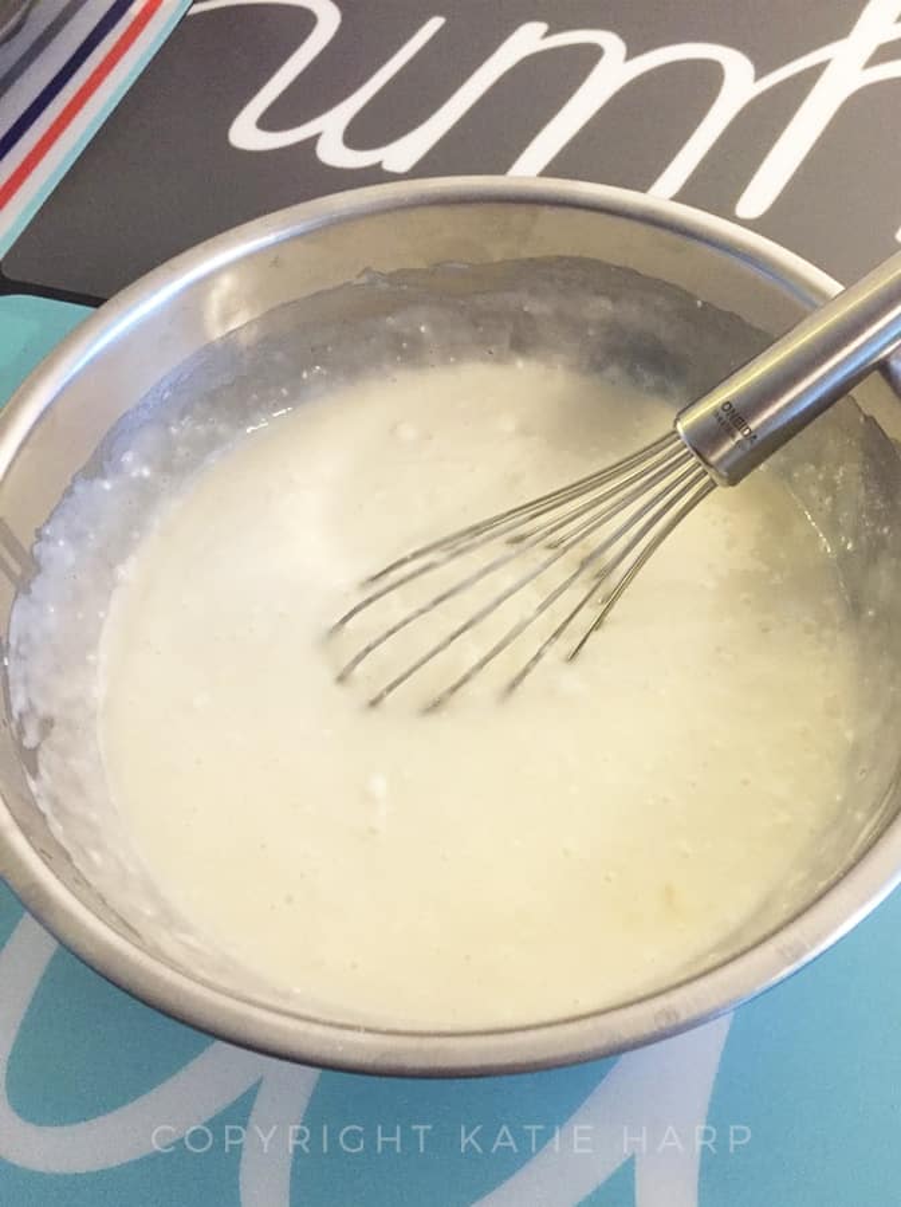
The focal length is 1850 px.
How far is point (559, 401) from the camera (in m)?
0.515
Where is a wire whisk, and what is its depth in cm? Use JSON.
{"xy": [563, 539], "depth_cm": 46.8}
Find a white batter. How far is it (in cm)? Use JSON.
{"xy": [480, 782], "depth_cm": 44.1}
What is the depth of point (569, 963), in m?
0.412
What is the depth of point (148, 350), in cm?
46.8
